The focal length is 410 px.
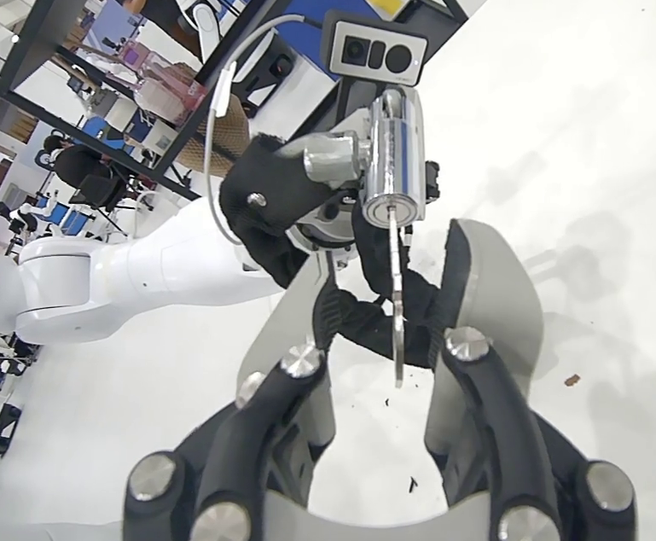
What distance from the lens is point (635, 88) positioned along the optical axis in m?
0.290

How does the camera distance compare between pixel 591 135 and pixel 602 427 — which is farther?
pixel 591 135

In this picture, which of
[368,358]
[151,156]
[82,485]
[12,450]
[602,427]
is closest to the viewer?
[602,427]

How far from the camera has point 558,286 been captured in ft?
0.932

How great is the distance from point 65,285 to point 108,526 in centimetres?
25.2

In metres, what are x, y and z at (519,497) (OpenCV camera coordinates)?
(0.028, 0.035, 0.058)

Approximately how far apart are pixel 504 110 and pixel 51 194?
5.013 metres

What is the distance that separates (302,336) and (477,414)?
0.141 ft

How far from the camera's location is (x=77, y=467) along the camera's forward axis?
3012 mm

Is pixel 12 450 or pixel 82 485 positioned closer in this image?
pixel 82 485

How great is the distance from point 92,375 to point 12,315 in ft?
12.224

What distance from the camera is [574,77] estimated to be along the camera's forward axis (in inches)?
13.54

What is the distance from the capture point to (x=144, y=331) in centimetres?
316.4

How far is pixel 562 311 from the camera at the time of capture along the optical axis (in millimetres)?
275

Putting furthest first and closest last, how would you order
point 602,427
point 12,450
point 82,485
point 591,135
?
point 12,450 > point 82,485 > point 591,135 > point 602,427

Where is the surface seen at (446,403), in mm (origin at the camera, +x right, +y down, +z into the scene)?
(25, 28, 85)

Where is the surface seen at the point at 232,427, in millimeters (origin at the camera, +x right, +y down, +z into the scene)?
(-17, 28, 77)

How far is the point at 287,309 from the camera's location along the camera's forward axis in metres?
0.107

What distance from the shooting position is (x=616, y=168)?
280mm

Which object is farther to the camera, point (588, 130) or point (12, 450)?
point (12, 450)

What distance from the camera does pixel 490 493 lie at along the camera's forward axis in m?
0.061

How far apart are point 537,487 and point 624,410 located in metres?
0.226

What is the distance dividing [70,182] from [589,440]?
4360 mm
